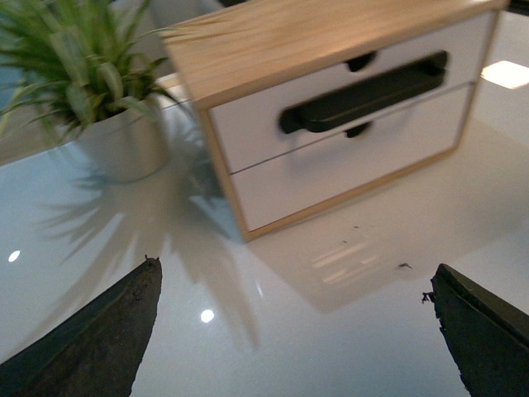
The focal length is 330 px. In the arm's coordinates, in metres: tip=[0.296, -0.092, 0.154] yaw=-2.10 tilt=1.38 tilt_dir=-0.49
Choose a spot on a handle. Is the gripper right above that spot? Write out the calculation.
Handle: at (348, 103)
Going straight down, the gripper lands: below the picture
Error right in the picture ≈ 0.061 m
Error up in the picture ≈ 0.246 m
Picture right, in the arm's axes = (cos(yaw), sin(yaw)) = (cos(-2.10), sin(-2.10)) = (-0.505, -0.863)
Picture up, in the arm's axes = (-sin(yaw), cos(yaw)) = (0.863, -0.505)
Move = error right * picture right + error up * picture up = 0.061 * (-0.505, -0.863) + 0.246 * (0.863, -0.505) = (0.181, -0.177) m
Goal = tip + move = (0.296, -0.092) + (0.181, -0.177) = (0.477, -0.269) m
Length of the move = sqrt(0.181^2 + (-0.177)^2) = 0.253 m
Lined up (within 0.02 m)? 0.253 >= 0.02, so no
